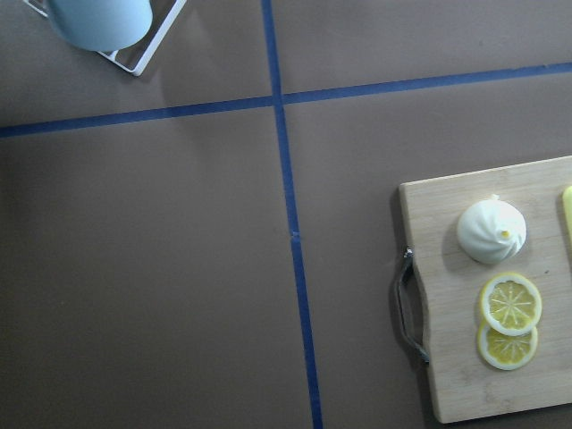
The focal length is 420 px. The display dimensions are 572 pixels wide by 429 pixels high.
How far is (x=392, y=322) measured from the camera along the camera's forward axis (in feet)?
1.38

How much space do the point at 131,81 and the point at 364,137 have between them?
238 millimetres

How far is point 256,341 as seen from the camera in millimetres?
419

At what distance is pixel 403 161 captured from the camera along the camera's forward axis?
0.42 metres

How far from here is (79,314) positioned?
417 millimetres

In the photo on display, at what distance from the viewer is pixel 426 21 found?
0.41 meters

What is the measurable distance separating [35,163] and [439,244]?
40.7 cm

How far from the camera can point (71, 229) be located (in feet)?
1.36

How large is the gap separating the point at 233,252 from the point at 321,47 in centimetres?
22.2

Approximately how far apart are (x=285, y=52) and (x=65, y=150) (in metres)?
0.24

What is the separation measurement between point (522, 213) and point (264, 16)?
0.32 metres

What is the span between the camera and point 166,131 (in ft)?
1.36

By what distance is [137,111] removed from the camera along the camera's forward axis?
1.357 feet

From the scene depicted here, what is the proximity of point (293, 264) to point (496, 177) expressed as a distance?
0.706 ft

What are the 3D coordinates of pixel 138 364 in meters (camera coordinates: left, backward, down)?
(0.148, -0.419, 0.148)

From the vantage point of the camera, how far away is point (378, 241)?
417 millimetres

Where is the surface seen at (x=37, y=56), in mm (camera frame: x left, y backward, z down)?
(247, -412, -160)

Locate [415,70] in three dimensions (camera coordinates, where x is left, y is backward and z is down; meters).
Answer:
(-0.128, -0.414, -0.146)
